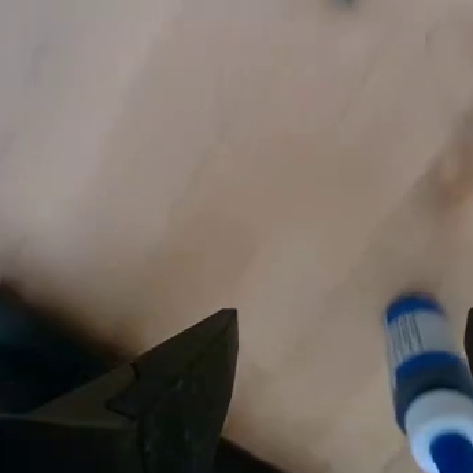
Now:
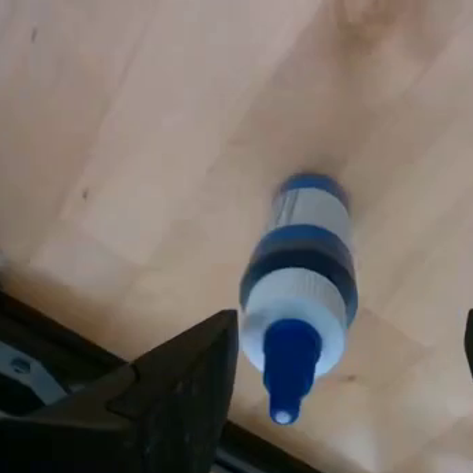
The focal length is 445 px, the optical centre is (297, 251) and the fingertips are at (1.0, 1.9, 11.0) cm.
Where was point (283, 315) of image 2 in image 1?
[437, 431]
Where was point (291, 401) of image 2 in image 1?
out of view
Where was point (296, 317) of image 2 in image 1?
[447, 431]
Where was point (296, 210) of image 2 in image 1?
[421, 335]
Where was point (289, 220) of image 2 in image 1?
[419, 346]
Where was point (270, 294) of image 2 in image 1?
[421, 416]
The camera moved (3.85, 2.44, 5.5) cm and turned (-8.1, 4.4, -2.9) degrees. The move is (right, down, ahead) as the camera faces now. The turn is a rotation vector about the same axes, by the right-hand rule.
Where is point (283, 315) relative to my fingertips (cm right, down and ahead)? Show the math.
In image 1: (437, 431)
Lens distortion: small
With the camera's turn undone = (437, 431) rotated by (8.1, -4.4, 2.9) degrees = (388, 364)
Disparity in x = 388 - 283 = 105 px
Pixels from centre = 388 - 297 = 91 px
Depth = (focal length * move right - pixels from centre * move ahead) / disparity = (445 * 3.85 - 91 * 5.5) / 105 = (1713.25 - 500.5) / 105 = 1212.75 / 105 = 11.6 cm
Right of the camera = (x - centre x) * depth / focal length = (283 - 297) * 11.6 / 445 = -0.4 cm
Down from the camera = (y - centre y) * depth / focal length = (315 - 251) * 11.6 / 445 = 1.7 cm
From the fingertips = (right, down, depth) - fingertips = (-0.4, 1.7, 11.6) - (1.0, 1.9, 11.0) = (-1.4, -0.2, 0.6) cm
Between the fingers? maybe
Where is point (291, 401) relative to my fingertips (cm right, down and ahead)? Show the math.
In image 1: out of view, so can't triangulate
Depth by eye ≈ 9.2 cm
Right of the camera = (x - centre x) * depth / focal length = (291 - 297) * 9.2 / 445 = -0.1 cm
Down from the camera = (y - centre y) * depth / focal length = (401 - 251) * 9.2 / 445 = 3.1 cm
From the fingertips = (right, down, depth) - fingertips = (-0.1, 3.1, 9.2) - (1.0, 1.9, 11.0) = (-1.1, 1.2, -1.8) cm
Between the fingers? yes
